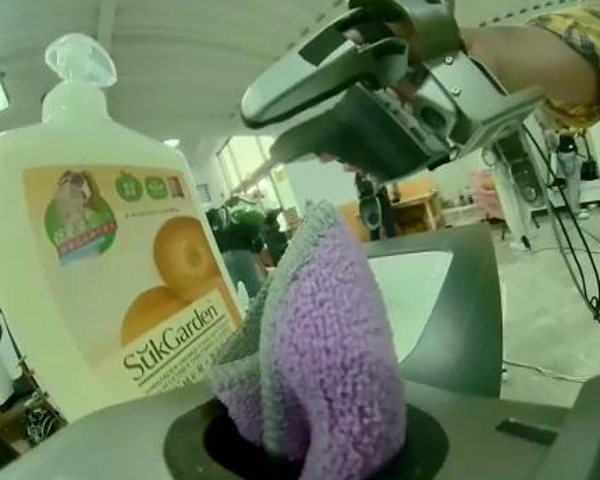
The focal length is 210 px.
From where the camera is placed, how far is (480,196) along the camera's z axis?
2592 millimetres

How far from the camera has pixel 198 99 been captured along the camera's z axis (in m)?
2.429

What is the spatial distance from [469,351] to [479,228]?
0.509 m

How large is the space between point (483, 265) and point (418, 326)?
0.210 metres

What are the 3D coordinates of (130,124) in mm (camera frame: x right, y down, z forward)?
(-2204, -1586, 2176)

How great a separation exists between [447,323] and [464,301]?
0.189 ft

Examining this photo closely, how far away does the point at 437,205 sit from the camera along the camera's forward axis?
11.123ft

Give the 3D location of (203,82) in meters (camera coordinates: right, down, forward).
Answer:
(-1.150, -1.962, 2.172)

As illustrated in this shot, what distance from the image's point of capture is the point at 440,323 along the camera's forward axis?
8.69 inches

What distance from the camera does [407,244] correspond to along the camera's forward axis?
63.0 centimetres

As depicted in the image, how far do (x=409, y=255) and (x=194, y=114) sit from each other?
3421 millimetres

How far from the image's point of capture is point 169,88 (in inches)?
78.03

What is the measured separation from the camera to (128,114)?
6.584 feet

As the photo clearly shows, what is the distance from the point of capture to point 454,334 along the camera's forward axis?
0.191 metres

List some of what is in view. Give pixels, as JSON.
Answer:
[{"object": "orange-fruit label", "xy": [105, 269]}, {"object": "cloth", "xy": [320, 351]}]
